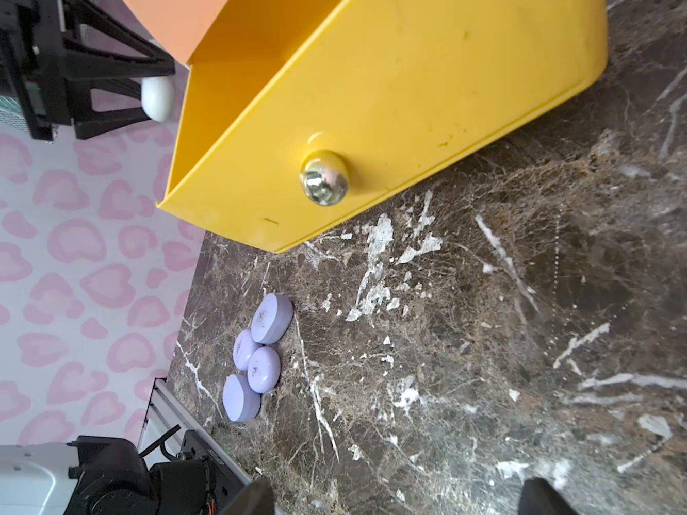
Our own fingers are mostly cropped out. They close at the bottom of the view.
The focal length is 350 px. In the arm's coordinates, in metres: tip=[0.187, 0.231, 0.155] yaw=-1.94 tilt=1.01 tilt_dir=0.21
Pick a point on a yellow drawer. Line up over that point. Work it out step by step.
Yellow drawer: pixel (393, 80)
Where the gripper would land: (561, 467)
Error right in the picture ≈ 0.007 m (measured parallel to the ground, though from here the point appears left of the landing spot)
Error up in the picture ≈ 0.129 m
Picture right, in the arm's axes = (cos(yaw), sin(yaw)) = (cos(-1.94), sin(-1.94)) = (-0.361, -0.933)
Picture up, in the arm's axes = (-sin(yaw), cos(yaw)) = (0.933, -0.361)
Move = error right × picture right + error up × picture up = 0.007 × (-0.361, -0.933) + 0.129 × (0.933, -0.361) = (0.118, -0.053) m
Goal = tip + move = (0.187, 0.231) + (0.118, -0.053) = (0.305, 0.178) m
Distance to move = √(0.118² + (-0.053)²) = 0.129 m
Lined up already (within 0.02 m)? 0.129 ≥ 0.02, so no
